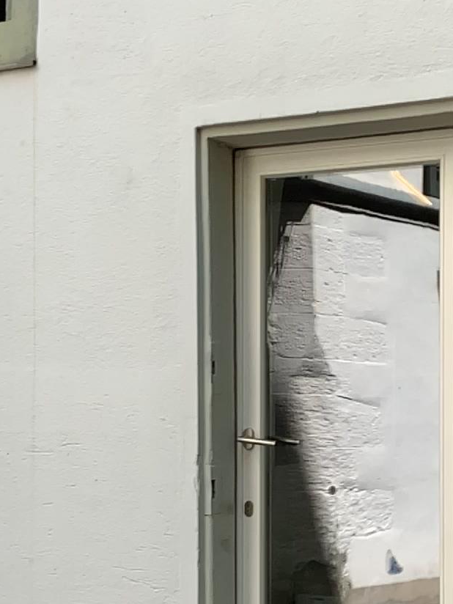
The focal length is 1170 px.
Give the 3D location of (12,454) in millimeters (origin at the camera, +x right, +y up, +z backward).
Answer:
(-654, -471, -3624)

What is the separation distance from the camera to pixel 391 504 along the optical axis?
4.45 m

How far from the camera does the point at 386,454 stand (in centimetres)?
447

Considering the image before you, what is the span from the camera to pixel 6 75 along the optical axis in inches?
148

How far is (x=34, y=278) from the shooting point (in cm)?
364

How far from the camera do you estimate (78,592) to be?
3.47m

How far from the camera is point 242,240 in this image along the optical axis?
348 cm

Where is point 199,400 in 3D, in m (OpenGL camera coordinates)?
(-0.08, -0.28, -3.36)

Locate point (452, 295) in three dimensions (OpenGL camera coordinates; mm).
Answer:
(606, 18, -3118)

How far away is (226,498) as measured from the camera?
10.8 feet

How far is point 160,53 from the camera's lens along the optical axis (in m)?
3.49

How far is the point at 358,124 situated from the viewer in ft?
10.4
